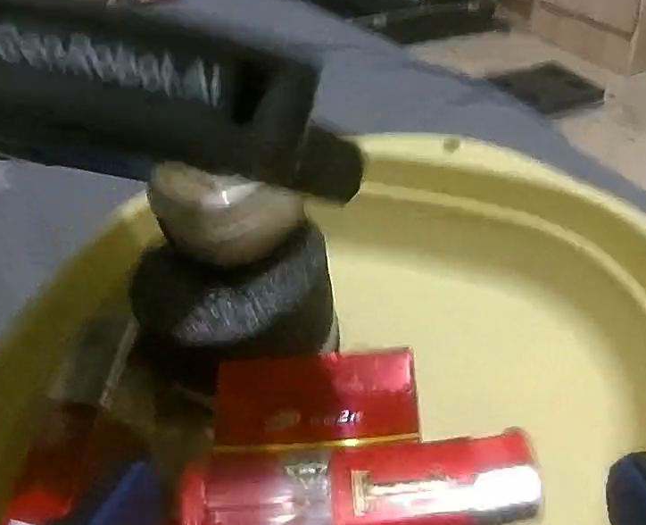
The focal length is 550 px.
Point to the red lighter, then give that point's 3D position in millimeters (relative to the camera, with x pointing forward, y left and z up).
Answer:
(361,498), at (112, -8, -51)

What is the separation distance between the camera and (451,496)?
0.109m

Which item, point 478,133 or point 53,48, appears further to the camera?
point 478,133

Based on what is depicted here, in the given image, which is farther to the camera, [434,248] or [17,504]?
[434,248]

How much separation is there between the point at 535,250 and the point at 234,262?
11.1 centimetres

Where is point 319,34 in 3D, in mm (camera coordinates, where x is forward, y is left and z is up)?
(416, 6, 183)

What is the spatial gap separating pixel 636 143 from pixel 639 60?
451 mm

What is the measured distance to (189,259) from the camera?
0.512 feet

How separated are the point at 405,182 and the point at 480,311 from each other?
6.0 centimetres

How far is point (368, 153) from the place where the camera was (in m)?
0.219

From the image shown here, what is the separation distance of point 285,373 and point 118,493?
0.189 feet

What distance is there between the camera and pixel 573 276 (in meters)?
0.184

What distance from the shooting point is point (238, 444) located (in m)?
0.129

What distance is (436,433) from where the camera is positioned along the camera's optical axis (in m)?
0.171

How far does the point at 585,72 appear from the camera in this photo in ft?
4.511

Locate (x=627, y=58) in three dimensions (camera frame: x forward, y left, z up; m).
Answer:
(1.332, -0.859, 0.605)

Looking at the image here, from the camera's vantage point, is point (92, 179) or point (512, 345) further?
point (92, 179)

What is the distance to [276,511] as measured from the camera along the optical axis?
0.116m
